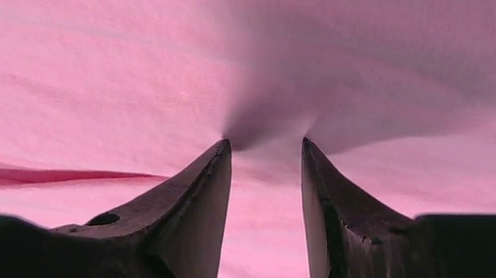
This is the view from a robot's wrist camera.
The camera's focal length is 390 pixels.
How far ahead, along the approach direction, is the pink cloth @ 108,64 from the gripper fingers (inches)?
I'd say 0.5 inches.
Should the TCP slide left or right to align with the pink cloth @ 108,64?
My answer: left.
